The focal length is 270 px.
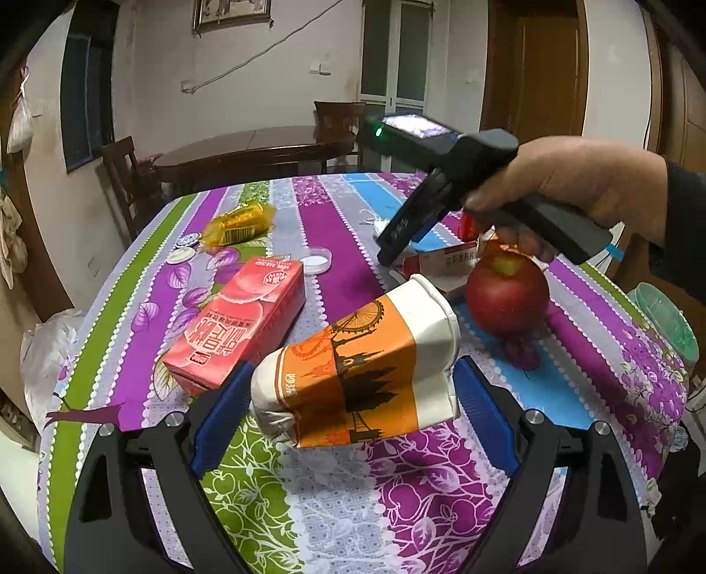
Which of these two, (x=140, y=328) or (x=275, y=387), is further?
(x=140, y=328)

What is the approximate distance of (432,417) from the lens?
98 mm

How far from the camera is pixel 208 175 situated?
0.895 meters

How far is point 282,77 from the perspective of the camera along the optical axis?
4.998 feet

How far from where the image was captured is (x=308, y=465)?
13.0 cm

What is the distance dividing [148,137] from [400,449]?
97.30 inches

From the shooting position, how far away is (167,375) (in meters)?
0.165

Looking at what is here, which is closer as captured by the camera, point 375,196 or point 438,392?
point 438,392

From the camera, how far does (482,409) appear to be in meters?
0.080

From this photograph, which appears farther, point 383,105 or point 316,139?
point 383,105

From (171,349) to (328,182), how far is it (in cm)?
49.1

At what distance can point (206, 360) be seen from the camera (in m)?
0.138

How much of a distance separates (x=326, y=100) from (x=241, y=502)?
7.642 feet

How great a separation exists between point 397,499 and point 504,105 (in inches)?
95.55

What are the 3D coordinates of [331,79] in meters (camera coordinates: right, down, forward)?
(-0.191, -1.690, 1.643)

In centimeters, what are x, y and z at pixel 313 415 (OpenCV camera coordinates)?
(-1.7, 5.0, 10.3)

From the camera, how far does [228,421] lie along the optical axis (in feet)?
0.267

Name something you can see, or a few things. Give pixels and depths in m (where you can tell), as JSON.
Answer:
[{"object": "crushed orange cup", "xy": [358, 371], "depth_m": 0.095}, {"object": "apple", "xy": [508, 300], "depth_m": 0.175}, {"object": "tabletop", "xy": [133, 283], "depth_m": 0.253}, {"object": "red carton", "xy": [238, 327], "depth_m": 0.161}, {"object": "green bin", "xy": [666, 322]}]
